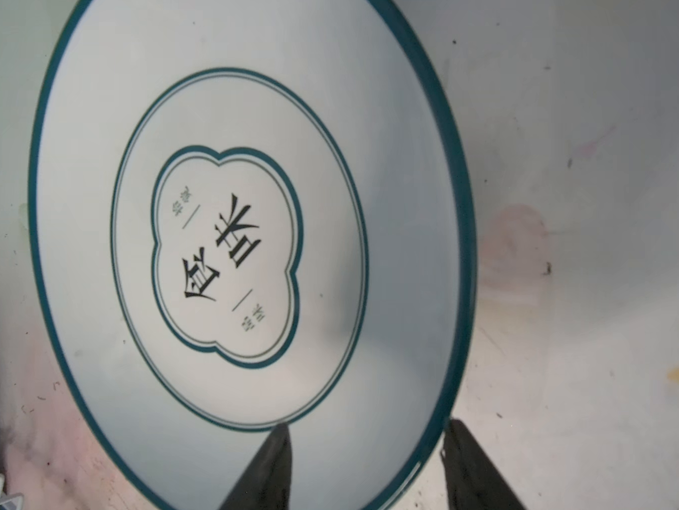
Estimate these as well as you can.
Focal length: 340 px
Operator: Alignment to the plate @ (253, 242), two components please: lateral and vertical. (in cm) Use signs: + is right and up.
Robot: -4.2, 2.8
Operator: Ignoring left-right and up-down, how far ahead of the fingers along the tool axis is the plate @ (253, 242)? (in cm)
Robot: 5.8
